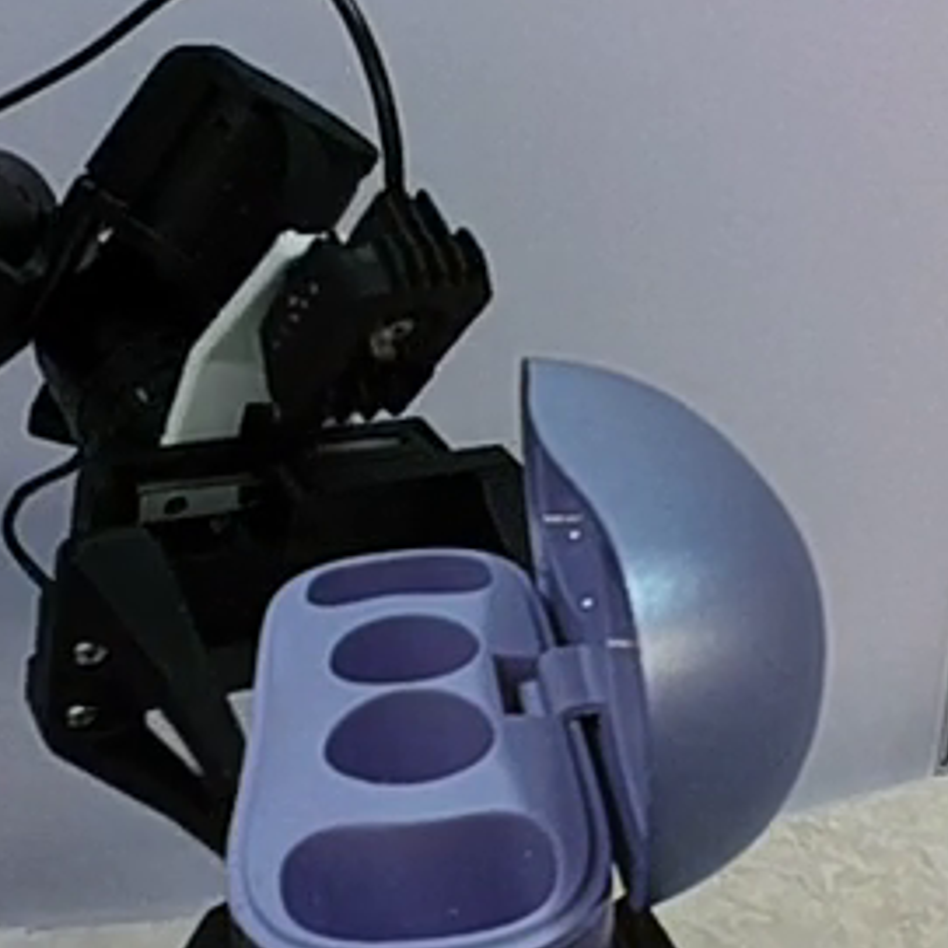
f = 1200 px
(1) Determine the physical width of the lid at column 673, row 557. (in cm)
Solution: 2.1cm
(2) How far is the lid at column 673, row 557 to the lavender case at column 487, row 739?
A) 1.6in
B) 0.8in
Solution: B
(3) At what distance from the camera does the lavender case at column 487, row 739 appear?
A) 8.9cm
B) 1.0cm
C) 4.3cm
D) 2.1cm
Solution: A
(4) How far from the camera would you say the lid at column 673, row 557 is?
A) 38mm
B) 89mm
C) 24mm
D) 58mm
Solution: B
